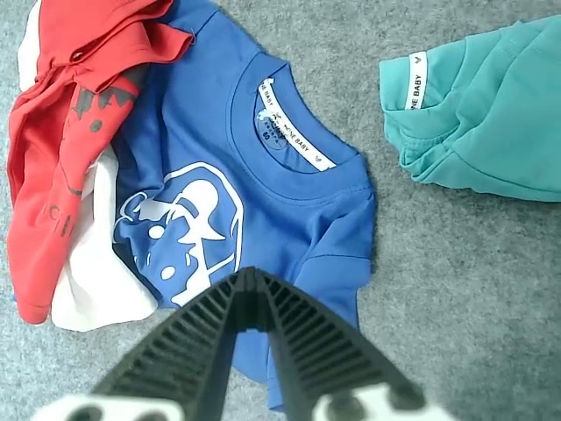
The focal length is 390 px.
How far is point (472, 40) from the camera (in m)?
0.246
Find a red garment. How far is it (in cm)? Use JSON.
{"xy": [68, 116], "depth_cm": 30.9}
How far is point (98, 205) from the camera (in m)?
0.294
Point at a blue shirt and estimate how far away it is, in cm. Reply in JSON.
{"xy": [221, 196], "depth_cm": 30.0}
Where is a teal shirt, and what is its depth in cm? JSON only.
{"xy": [484, 132], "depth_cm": 22.0}
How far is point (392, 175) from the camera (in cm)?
27.7
